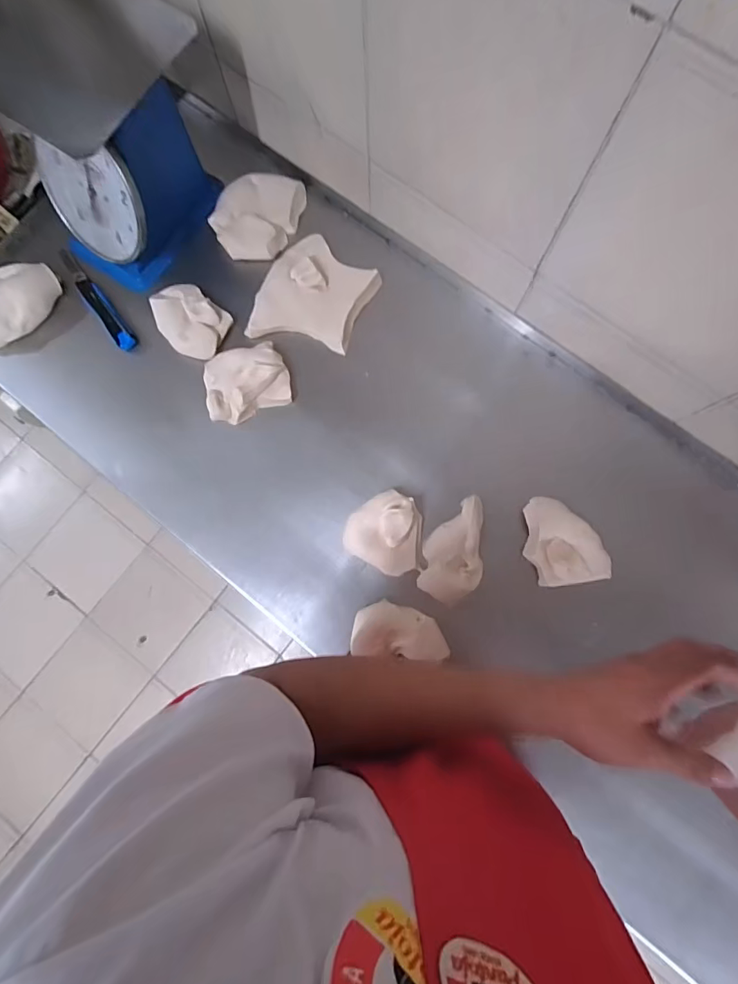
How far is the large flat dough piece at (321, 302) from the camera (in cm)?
75.8
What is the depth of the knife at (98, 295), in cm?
77.2
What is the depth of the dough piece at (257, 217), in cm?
78.7
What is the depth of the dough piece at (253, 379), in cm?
73.5
